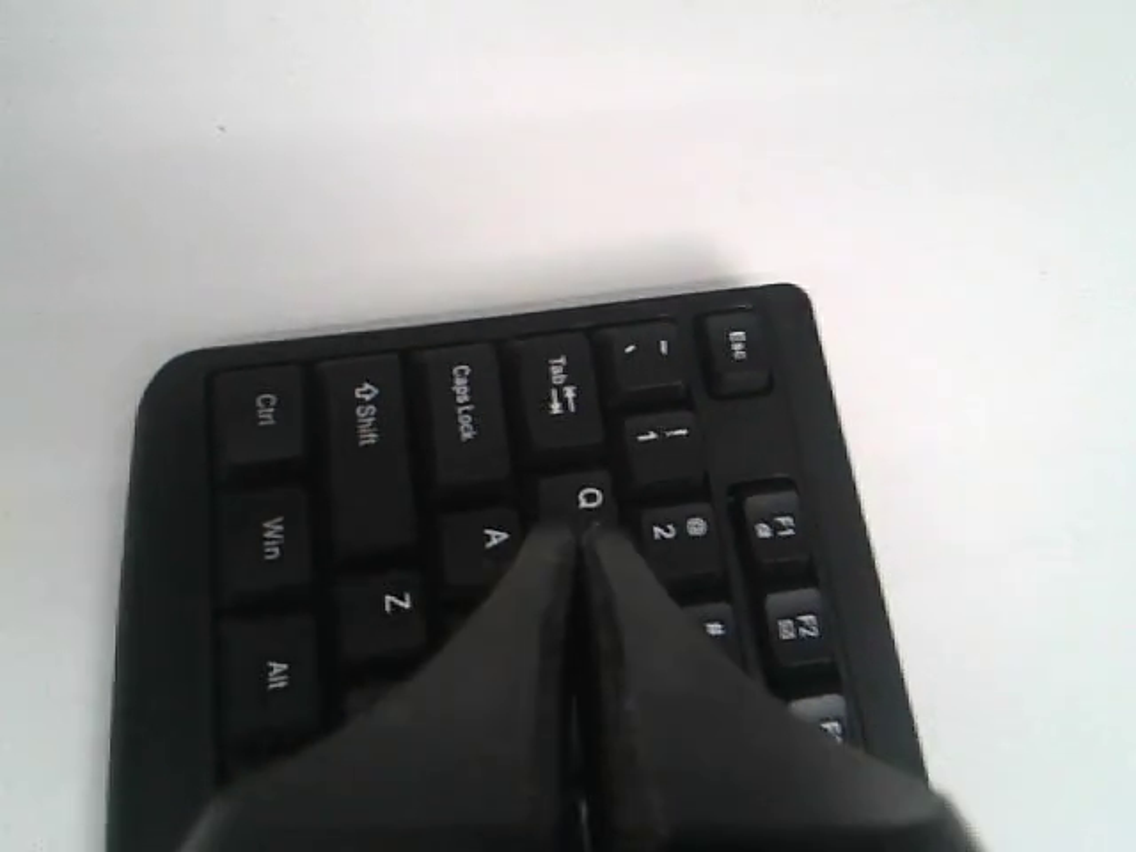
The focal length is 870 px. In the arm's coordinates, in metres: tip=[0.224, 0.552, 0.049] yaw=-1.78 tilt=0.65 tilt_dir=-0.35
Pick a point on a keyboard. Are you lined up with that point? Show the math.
Keyboard: pixel (338, 492)
Going straight down, the gripper lands at: (536, 640)
Offset right in the picture ~ -0.039 m
Offset up in the picture ~ 0.026 m
Picture right, in the arm's axes = (cos(yaw), sin(yaw)) = (cos(-1.78), sin(-1.78)) = (-0.208, -0.978)
Picture up, in the arm's axes = (-sin(yaw), cos(yaw)) = (0.978, -0.208)
Move = offset right * picture right + offset up * picture up = -0.039 * (-0.208, -0.978) + 0.026 * (0.978, -0.208) = (0.034, 0.033) m
New position = tip + move = (0.224, 0.552) + (0.034, 0.033) = (0.258, 0.585) m
Distance to move = sqrt(0.034**2 + 0.033**2) = 0.047 m
Lined up (within 0.02 m)? 0.047 >= 0.02, so no
